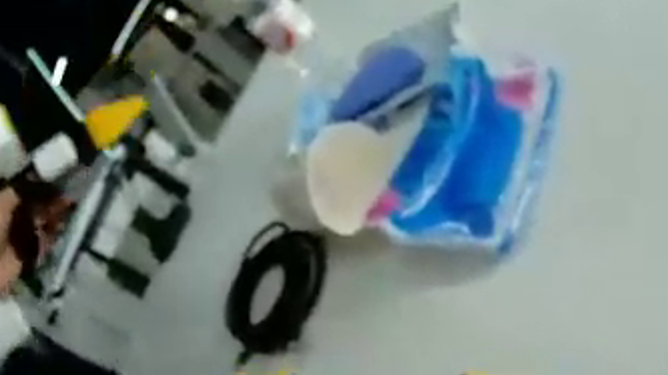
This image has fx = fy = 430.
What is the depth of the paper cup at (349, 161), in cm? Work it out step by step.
Physical size ≈ 7.3 cm
Edges: (319, 223), (366, 127)
Apparent size = √((366 - 319)² + (223 - 127)²) = 107 px
Distance from the camera = focal length × physical size / apparent size = 430 × 7.3 / 107 = 29.3 cm
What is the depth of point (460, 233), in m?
0.211
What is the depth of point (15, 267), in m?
0.266
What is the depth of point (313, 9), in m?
0.857
